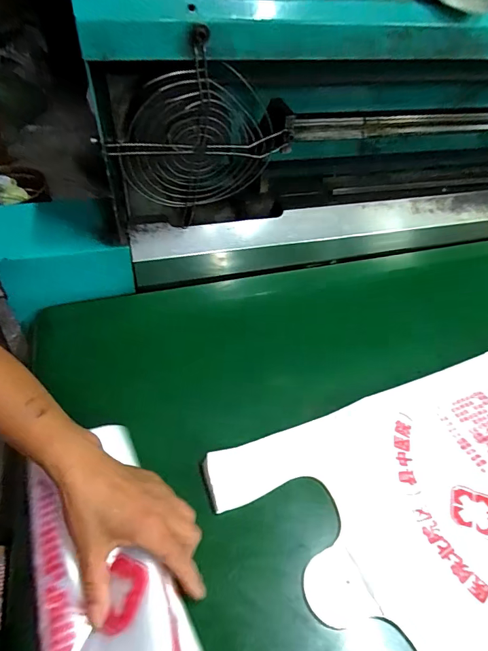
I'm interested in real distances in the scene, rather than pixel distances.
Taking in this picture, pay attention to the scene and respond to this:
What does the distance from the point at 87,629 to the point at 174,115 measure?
0.456 meters

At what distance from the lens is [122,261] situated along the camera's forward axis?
0.527 m

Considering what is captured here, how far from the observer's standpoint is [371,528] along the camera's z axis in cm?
37.6

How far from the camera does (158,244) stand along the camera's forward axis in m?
0.544

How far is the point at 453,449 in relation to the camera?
429mm

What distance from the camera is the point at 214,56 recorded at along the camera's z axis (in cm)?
37.2

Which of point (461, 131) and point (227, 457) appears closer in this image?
point (227, 457)

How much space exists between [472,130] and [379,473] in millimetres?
479

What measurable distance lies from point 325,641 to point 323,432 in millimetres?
180

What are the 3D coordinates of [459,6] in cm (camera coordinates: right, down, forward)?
(21.5, -31.9, 39.4)

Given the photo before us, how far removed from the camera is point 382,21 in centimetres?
39.7

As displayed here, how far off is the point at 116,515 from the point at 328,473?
215 mm

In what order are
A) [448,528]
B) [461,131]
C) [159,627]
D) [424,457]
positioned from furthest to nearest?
[461,131]
[424,457]
[448,528]
[159,627]

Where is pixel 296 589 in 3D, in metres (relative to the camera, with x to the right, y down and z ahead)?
(0.046, 0.230, 0.343)

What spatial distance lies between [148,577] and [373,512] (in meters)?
0.216

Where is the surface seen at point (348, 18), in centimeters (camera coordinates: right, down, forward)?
(10.3, -30.2, 38.7)

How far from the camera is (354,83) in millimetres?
468

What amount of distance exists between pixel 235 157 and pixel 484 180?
0.457 m

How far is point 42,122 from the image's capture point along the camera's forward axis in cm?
222.8

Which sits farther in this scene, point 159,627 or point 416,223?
point 416,223

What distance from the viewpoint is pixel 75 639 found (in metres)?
0.289

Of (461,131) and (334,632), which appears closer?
(334,632)

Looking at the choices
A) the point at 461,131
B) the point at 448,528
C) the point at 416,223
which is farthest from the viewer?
the point at 416,223
